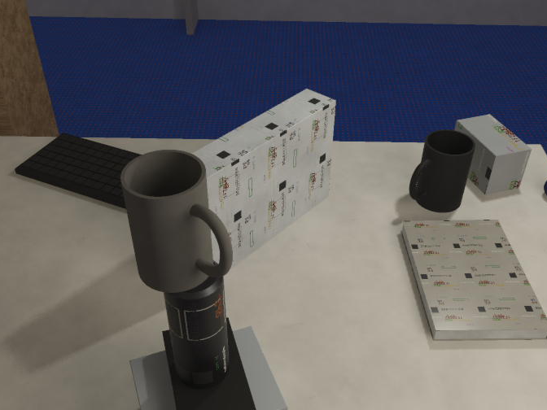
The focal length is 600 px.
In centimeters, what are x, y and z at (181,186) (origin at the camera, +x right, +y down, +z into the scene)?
(-7.8, -1.5, 50.6)

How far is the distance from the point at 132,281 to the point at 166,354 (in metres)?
0.251

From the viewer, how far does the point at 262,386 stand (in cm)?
61.1

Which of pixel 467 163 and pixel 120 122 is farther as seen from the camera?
pixel 120 122

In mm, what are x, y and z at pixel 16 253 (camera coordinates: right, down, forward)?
(-384, 72, 887)

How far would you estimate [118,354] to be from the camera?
2.449ft

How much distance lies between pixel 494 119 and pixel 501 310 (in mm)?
384

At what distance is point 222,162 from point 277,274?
0.633 feet

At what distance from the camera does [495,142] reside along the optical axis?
982mm

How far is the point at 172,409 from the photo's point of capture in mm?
589

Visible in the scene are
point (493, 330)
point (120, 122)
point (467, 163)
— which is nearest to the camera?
point (493, 330)

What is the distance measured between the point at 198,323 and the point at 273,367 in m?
0.246

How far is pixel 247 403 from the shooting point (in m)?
0.571

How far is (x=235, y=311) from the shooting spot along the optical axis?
0.804 metres

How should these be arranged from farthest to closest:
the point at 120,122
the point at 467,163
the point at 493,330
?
the point at 120,122
the point at 467,163
the point at 493,330

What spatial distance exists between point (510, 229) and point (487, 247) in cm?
8.7

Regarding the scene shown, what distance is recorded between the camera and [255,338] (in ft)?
2.160

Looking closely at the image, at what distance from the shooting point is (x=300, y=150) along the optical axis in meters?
0.872

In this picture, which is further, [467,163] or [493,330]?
[467,163]

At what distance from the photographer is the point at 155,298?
2.691ft

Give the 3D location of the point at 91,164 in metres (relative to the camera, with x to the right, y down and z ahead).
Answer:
(-0.317, -0.070, 1.039)

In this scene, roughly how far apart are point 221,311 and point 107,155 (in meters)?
0.612
